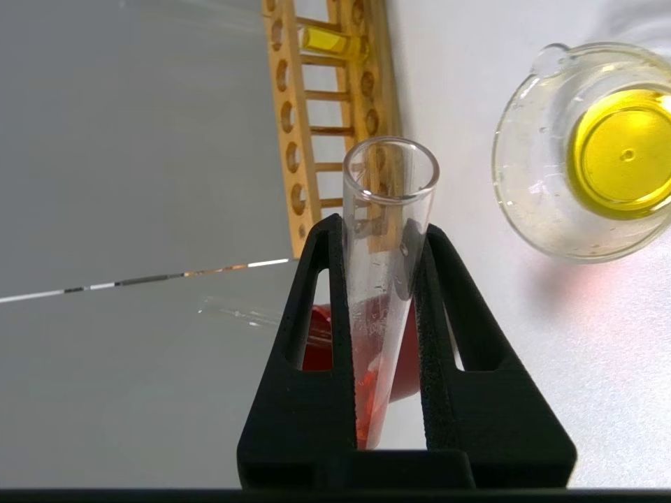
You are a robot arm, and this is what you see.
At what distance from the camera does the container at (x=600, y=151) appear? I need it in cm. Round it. ~21 centimetres
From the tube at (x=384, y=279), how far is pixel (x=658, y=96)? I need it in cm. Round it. ~16 centimetres
